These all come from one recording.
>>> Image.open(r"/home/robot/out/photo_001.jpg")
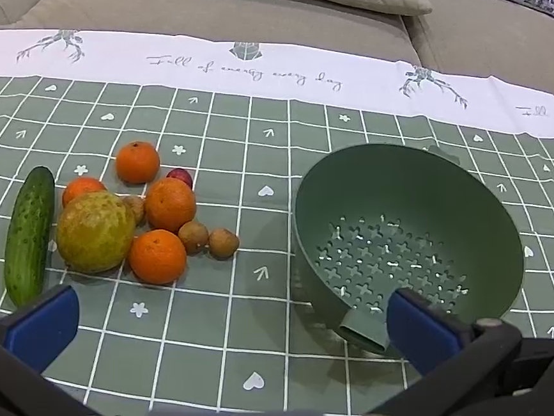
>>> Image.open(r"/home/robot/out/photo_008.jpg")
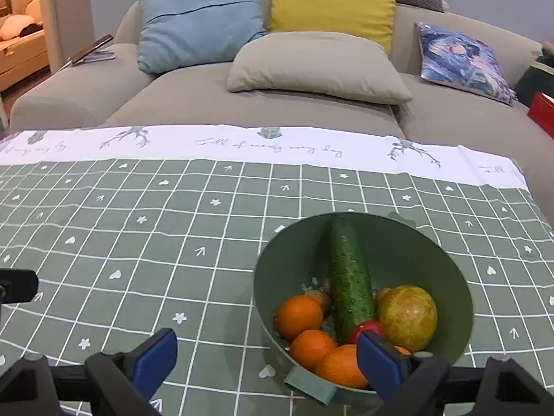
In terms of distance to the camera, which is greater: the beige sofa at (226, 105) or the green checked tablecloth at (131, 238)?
The beige sofa
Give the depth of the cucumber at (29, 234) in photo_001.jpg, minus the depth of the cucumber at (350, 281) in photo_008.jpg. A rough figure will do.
2 inches
